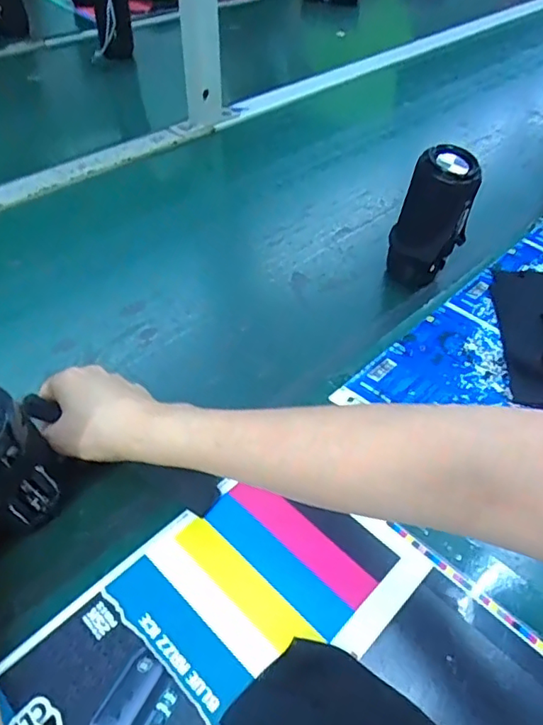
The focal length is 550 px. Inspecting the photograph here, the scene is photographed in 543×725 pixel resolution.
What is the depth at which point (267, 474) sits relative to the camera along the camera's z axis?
0.342m

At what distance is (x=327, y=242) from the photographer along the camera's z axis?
668 millimetres

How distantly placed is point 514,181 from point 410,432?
67.1cm

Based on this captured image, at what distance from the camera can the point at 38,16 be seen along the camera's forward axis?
1244 millimetres

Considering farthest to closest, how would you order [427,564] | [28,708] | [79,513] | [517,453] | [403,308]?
[403,308], [79,513], [427,564], [28,708], [517,453]

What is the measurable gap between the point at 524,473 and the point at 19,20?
4.001ft

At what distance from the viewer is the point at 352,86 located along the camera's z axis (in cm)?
107.3

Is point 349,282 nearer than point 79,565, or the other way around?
point 79,565

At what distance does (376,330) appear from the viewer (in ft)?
1.881

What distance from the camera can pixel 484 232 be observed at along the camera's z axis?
0.845 meters

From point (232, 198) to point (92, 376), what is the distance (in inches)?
16.85

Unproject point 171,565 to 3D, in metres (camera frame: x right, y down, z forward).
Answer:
(-0.070, 0.143, 0.387)

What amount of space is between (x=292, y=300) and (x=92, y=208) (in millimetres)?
320

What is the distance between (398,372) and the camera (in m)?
0.519

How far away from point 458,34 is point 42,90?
91.6 cm

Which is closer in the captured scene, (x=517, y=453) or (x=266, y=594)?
(x=517, y=453)

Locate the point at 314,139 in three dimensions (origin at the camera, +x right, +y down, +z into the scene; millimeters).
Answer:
(67, -349, 859)

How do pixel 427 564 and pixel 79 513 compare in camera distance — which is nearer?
pixel 427 564

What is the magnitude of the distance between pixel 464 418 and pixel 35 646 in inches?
11.72

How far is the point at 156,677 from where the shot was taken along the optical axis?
0.340 m

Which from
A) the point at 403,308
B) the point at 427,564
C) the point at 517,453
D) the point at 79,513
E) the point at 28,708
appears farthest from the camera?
the point at 403,308

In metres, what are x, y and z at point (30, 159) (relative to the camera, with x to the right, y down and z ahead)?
(-0.617, -0.519, 1.408)

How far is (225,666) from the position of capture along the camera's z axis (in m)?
0.345
